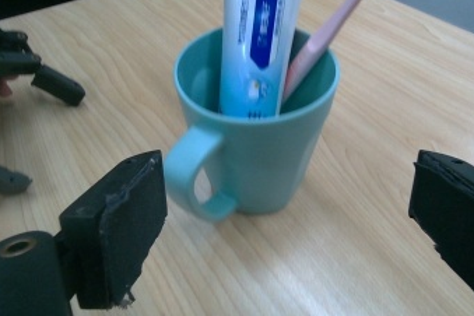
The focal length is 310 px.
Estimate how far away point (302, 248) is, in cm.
19.9
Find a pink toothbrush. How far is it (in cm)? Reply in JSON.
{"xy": [319, 39], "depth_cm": 16.3}
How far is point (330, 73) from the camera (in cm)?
16.3
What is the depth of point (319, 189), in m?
0.228
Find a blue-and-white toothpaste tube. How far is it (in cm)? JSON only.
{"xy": [262, 2], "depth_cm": 14.9}
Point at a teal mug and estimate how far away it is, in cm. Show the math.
Location: (252, 153)
Endpoints: (187, 119), (314, 144)
Size in the image = √((314 − 187)² + (144 − 119)²) = 129 px
Actual size ≈ 6.9 cm
Distance from the camera = focal length × actual size ÷ size in the image = 310 × 6.9 ÷ 129 = 16.6 cm
